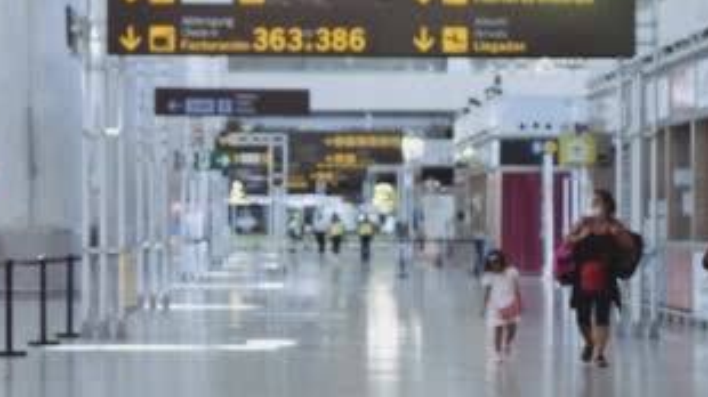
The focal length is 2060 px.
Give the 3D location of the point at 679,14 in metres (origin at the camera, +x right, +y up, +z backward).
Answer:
(4.34, 2.45, -27.39)

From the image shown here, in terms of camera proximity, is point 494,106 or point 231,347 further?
point 494,106

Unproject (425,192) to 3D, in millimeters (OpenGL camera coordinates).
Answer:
(2544, 202, -72840)

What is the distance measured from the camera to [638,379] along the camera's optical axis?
684 inches

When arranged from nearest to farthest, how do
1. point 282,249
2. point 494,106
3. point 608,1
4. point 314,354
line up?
1. point 314,354
2. point 608,1
3. point 494,106
4. point 282,249

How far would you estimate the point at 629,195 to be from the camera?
104 feet

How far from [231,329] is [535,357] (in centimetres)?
628

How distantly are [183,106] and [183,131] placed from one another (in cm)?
1063

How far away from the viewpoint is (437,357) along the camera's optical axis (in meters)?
20.1

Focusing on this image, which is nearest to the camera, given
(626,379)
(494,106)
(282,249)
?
(626,379)

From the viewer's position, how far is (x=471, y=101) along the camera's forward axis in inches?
2298

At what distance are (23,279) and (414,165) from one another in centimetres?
3687

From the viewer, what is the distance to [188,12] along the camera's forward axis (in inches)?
1010

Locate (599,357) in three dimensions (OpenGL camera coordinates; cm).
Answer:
(228, -147, -1905)

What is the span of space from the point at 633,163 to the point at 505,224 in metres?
24.0

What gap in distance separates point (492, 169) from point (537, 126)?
2766mm

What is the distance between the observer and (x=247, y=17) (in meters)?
25.8

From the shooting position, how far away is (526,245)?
4967 centimetres

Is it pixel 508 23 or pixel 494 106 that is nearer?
pixel 508 23

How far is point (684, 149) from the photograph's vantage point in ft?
90.6

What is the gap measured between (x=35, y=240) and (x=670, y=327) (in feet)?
44.8

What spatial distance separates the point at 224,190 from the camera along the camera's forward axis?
237 feet

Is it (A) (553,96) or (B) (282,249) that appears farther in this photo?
(B) (282,249)
